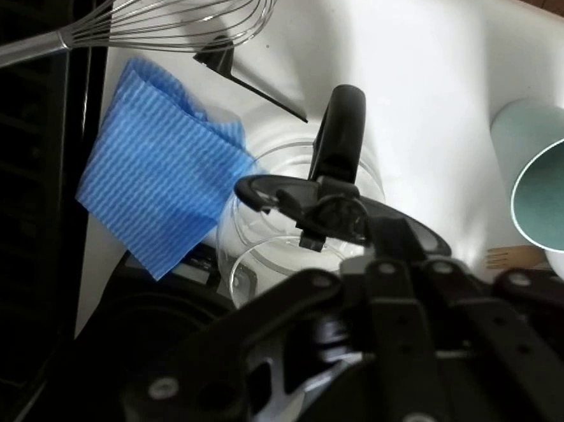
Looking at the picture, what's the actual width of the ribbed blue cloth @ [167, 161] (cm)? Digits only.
14.6
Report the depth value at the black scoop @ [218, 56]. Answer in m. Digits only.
0.403
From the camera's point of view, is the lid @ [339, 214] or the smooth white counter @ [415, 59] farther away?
smooth white counter
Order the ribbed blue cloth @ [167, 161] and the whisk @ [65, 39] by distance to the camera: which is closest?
whisk
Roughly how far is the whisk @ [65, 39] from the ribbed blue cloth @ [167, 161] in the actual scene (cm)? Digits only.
14.1
